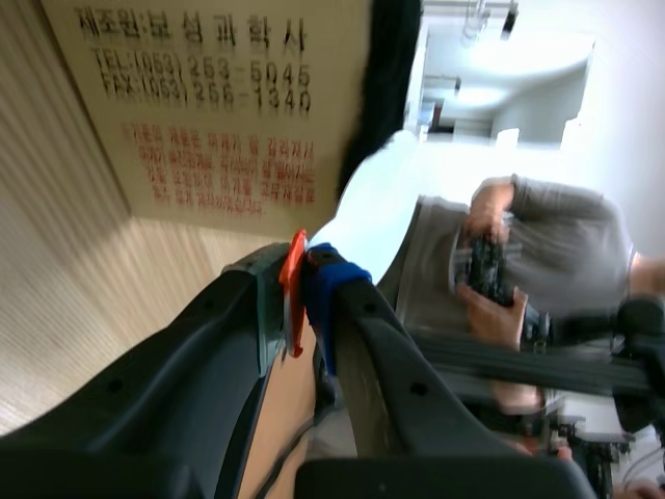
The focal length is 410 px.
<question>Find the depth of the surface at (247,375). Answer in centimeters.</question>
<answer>9.7</answer>
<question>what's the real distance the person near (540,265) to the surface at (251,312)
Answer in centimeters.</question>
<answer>95.4</answer>
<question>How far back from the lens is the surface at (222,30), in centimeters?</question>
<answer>11.6</answer>
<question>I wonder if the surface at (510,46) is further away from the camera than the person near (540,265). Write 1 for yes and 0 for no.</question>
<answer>1</answer>
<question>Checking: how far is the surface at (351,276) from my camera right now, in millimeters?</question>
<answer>102</answer>
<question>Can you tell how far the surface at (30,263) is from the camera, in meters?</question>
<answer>0.147</answer>
